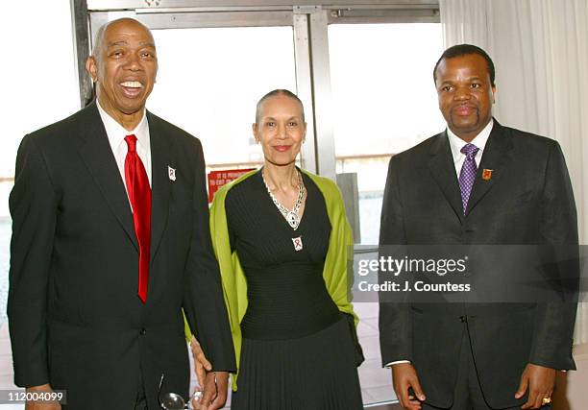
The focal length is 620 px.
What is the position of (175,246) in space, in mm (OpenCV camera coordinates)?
(-368, 128, 1940)

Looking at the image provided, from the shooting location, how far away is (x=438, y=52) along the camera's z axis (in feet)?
14.7

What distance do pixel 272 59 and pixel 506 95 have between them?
1.63 m

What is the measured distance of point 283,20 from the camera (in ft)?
13.6

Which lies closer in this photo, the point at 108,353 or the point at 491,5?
the point at 108,353

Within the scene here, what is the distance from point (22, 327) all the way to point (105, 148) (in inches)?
22.3

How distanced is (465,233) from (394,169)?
1.24 feet

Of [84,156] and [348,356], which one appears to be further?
[348,356]

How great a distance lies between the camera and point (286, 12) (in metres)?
4.16

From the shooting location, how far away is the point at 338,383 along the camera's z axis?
2520mm

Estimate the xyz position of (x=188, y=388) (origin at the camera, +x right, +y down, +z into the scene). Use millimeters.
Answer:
(-347, 604, 2059)

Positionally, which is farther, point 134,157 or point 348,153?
point 348,153

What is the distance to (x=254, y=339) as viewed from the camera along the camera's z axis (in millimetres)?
2461

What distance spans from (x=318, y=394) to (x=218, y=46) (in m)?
2.51

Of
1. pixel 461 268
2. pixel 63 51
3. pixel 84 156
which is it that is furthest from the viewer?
pixel 63 51

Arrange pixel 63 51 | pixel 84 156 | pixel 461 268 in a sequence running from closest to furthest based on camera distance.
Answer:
1. pixel 84 156
2. pixel 461 268
3. pixel 63 51

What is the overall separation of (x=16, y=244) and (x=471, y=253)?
1449 millimetres

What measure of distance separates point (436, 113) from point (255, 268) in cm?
255

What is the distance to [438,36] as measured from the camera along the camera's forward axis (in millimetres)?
4461

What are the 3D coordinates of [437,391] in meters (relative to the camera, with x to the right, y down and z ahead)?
(0.50, 0.65, 2.18)

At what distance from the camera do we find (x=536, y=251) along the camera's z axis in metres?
2.13

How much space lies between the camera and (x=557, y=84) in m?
4.07

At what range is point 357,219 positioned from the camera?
4.41 meters
